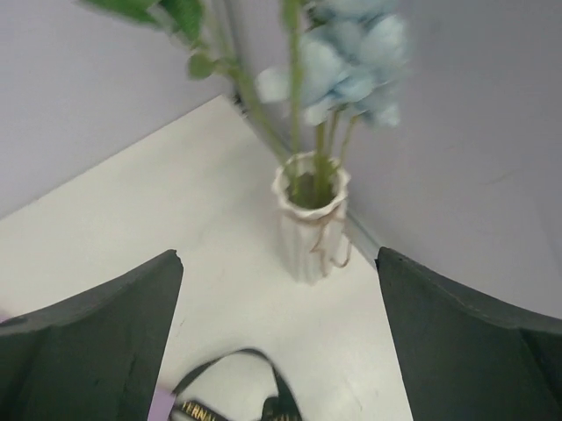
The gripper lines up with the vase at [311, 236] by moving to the right.
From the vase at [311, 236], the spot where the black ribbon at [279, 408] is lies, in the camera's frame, 1 inch to the left, 9 inches down and 4 inches forward.
